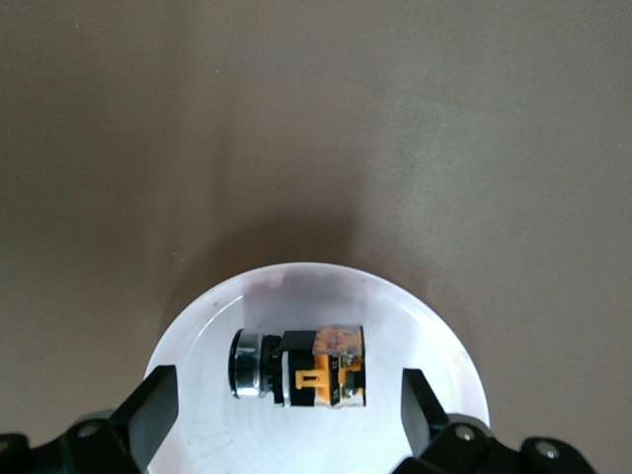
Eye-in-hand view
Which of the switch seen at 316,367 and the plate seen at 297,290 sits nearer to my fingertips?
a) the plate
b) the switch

b)

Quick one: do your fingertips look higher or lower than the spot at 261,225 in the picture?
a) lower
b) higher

a)

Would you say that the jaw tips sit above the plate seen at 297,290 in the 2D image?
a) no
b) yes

a)

